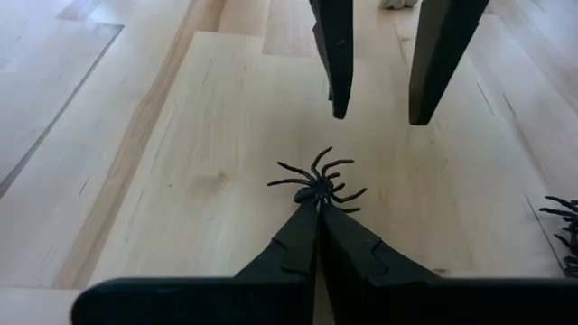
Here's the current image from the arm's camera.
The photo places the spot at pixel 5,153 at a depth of 11.7 cm.
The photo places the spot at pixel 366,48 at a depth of 18.1 cm.
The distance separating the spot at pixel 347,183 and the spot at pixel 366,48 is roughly 10.3 cm.
